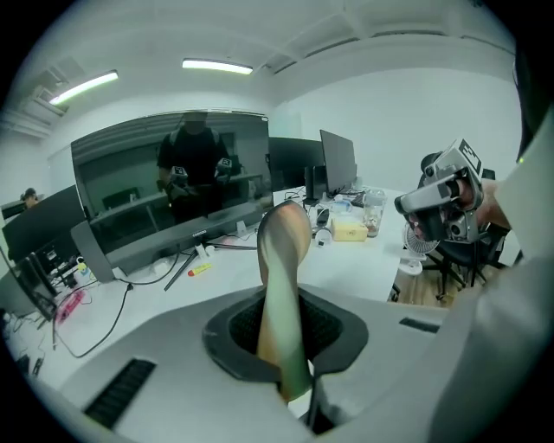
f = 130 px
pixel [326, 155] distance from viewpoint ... 69.5 cm
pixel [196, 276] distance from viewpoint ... 35.1 cm
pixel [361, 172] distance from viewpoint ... 185.2 cm
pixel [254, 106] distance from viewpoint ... 254.4 cm
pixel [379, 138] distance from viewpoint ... 144.9 cm
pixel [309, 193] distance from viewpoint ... 89.3 cm
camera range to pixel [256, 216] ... 63.8 cm
